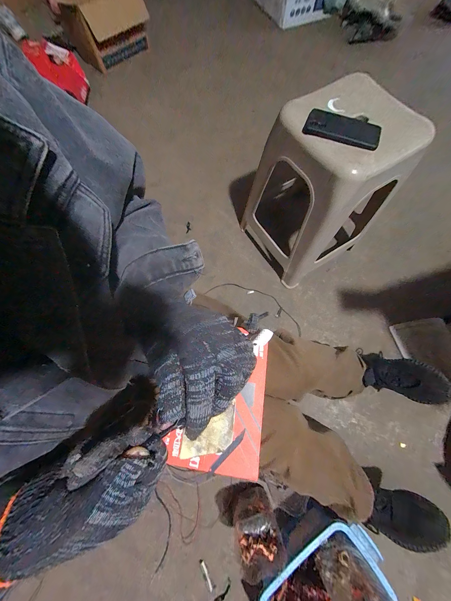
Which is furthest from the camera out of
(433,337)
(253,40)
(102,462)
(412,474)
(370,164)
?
(253,40)

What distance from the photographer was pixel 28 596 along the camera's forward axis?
0.567 metres

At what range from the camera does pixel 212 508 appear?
61.7cm

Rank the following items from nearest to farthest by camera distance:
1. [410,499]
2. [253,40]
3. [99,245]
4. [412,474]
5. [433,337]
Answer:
1. [99,245]
2. [410,499]
3. [412,474]
4. [433,337]
5. [253,40]

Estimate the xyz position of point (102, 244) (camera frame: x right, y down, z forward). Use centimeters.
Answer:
(-12.1, -5.5, 21.1)

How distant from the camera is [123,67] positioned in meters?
1.287

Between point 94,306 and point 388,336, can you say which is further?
point 388,336

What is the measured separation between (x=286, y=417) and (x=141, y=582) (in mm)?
673

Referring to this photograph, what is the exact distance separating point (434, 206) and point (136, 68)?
181.8cm

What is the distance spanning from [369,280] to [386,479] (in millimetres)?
663

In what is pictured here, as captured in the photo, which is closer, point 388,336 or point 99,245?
point 99,245

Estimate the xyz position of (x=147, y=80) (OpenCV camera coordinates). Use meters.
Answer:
(-0.476, -1.345, 1.314)

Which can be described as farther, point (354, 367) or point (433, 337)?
point (433, 337)

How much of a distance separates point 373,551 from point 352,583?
0.099 meters

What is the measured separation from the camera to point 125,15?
1105mm

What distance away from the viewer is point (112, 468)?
163 mm

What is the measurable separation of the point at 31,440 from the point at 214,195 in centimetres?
99.7

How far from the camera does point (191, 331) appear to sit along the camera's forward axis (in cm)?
18.1

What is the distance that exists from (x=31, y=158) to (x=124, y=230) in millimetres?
124

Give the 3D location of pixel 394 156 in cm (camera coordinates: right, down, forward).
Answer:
(38.6, -32.8, 49.1)

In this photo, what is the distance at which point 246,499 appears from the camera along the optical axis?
0.585 metres

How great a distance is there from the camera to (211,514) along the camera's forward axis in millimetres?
614

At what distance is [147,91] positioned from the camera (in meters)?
1.347
